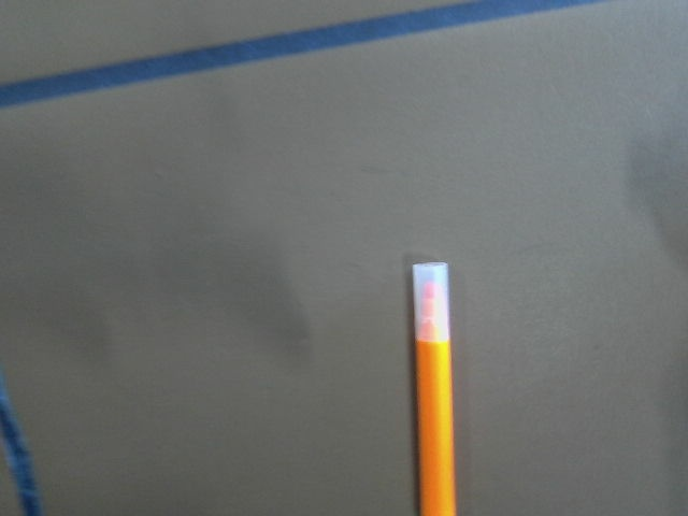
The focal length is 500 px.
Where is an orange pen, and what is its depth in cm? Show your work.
Location: (431, 276)
Edge pixels: (417, 389), (452, 388)
Size in the image = √((452 − 417)² + (389 − 388)²) = 35 px
Real size ≈ 1.7 cm
Depth = focal length × real size / size in the image = 500 × 1.7 / 35 = 24.3 cm
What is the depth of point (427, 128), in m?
0.238
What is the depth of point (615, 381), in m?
0.259
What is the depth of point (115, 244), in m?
0.232
